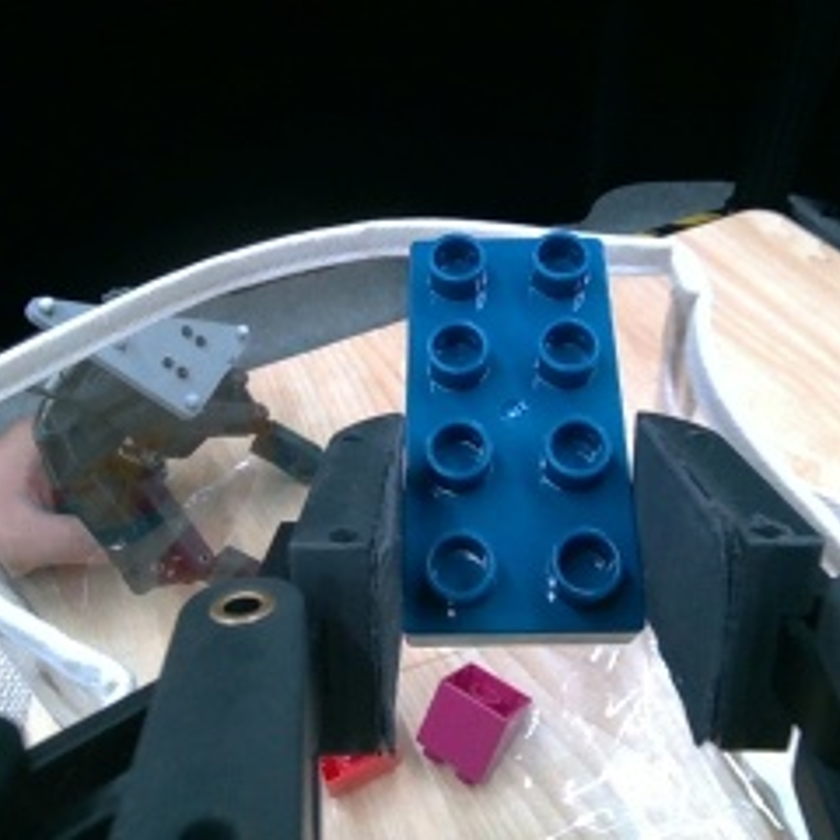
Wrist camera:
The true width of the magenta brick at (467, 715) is 4 centimeters.
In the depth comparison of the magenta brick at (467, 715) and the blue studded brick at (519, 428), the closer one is the blue studded brick.
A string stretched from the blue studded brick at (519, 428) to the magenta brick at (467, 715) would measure 20 centimeters.
